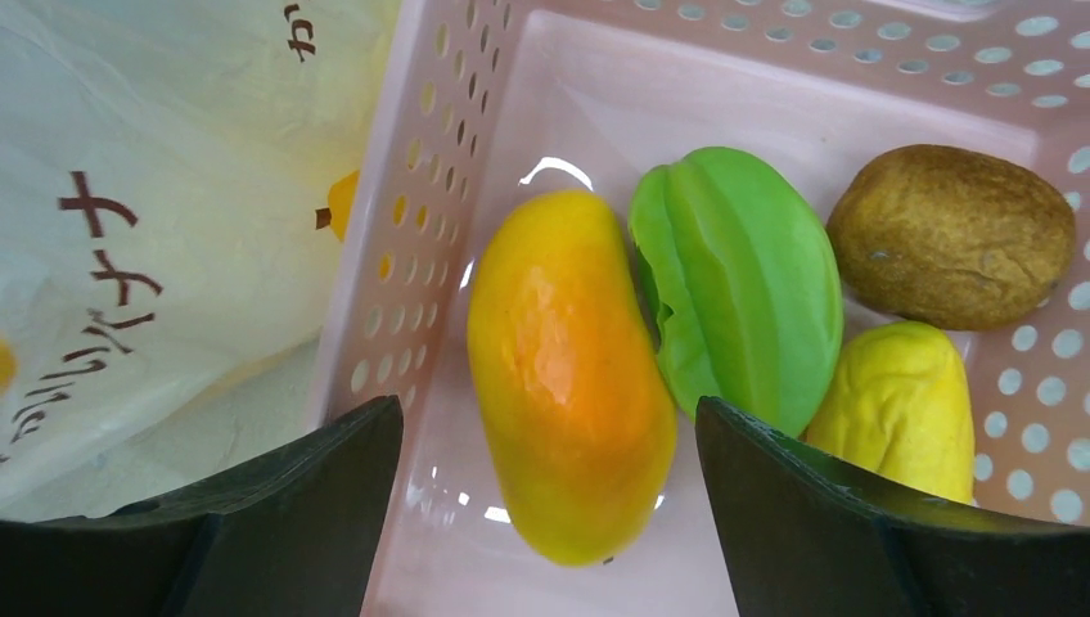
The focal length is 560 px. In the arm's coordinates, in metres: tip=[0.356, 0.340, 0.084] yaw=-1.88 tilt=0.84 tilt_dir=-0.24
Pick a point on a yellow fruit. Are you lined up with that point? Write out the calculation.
Yellow fruit: at (573, 395)
Spot straight below the gripper: (551, 409)
Offset right in the image ~ 0.006 m
Offset up in the image ~ 0.004 m
Image right, in the arm's axes = (cos(yaw), sin(yaw)) = (cos(-1.88), sin(-1.88)) = (-0.304, -0.953)
Image up, in the arm's axes = (-sin(yaw), cos(yaw)) = (0.953, -0.304)
Move = offset right * image right + offset up * image up = 0.006 * (-0.304, -0.953) + 0.004 * (0.953, -0.304) = (0.002, -0.007) m
Target = tip + move = (0.356, 0.340) + (0.002, -0.007) = (0.358, 0.333) m
Length of the move = sqrt(0.002**2 + (-0.007)**2) = 0.007 m
Lined up (within 0.02 m)? 0.007 < 0.02, so yes
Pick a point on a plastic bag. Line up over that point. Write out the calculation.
Plastic bag: at (214, 288)
Spot straight below the gripper: (551, 409)
Offset right in the image ~ -0.061 m
Offset up in the image ~ 0.031 m
Image right, in the arm's axes = (cos(yaw), sin(yaw)) = (cos(-1.88), sin(-1.88)) = (-0.304, -0.953)
Image up, in the arm's axes = (-sin(yaw), cos(yaw)) = (0.953, -0.304)
Move = offset right * image right + offset up * image up = -0.061 * (-0.304, -0.953) + 0.031 * (0.953, -0.304) = (0.048, 0.049) m
Target = tip + move = (0.356, 0.340) + (0.048, 0.049) = (0.404, 0.389) m
Length of the move = sqrt(0.048**2 + 0.049**2) = 0.069 m
Already lined up (within 0.02 m)? 0.069 >= 0.02, so no
